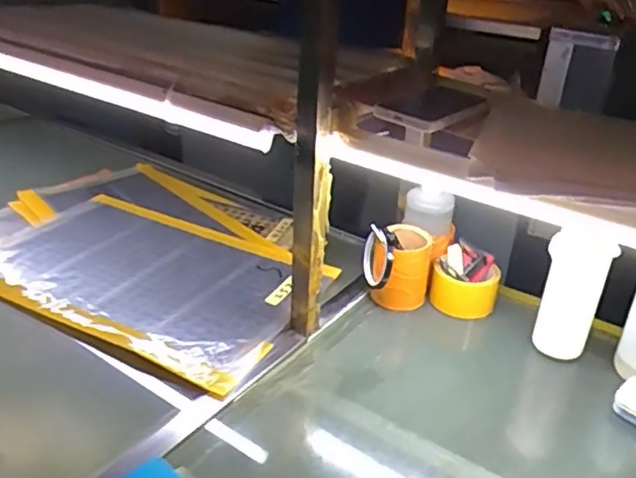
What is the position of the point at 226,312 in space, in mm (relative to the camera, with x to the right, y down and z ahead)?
(-127, 102, 832)

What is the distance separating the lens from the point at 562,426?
0.822 meters

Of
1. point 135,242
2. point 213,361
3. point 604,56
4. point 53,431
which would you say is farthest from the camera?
point 604,56

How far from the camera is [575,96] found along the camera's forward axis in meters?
1.588

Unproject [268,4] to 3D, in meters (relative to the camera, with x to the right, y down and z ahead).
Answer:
(-0.113, -0.536, 1.384)

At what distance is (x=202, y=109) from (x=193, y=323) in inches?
10.71

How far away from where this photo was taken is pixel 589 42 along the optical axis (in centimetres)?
148.1

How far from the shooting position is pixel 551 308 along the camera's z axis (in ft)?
2.599

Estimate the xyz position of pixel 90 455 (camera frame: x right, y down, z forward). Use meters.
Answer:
(-0.234, 0.223, 0.621)

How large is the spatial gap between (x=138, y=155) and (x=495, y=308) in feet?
2.717

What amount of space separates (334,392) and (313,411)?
3.4cm

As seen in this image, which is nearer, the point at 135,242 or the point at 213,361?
the point at 213,361

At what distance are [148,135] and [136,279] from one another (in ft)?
1.543

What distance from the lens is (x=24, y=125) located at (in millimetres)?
1234

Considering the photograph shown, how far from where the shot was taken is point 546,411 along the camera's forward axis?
2.708 feet

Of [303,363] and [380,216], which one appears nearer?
[303,363]

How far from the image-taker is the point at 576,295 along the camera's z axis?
0.775 metres

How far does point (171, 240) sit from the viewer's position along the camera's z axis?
3.165 ft

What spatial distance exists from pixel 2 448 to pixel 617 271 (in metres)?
0.723

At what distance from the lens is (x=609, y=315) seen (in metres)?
0.780

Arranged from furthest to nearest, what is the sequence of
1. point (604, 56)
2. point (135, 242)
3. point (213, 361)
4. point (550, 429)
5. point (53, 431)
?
1. point (604, 56)
2. point (135, 242)
3. point (550, 429)
4. point (213, 361)
5. point (53, 431)

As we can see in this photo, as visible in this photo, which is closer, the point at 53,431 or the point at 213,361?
the point at 53,431

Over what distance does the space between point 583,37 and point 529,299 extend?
0.897 m
